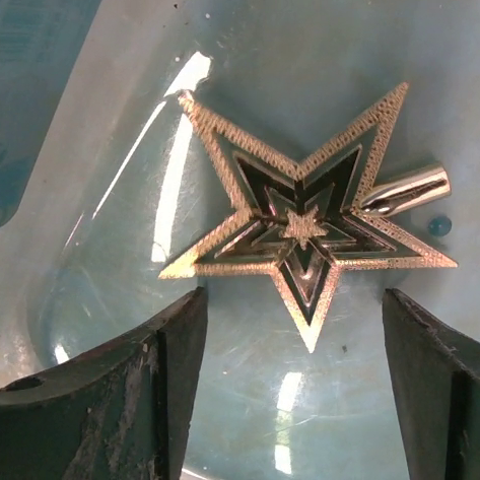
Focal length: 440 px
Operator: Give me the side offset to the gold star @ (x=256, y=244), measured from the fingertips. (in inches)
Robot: About 0.4in to the left, I think.
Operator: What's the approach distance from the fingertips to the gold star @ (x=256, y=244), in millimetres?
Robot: Approximately 6mm.
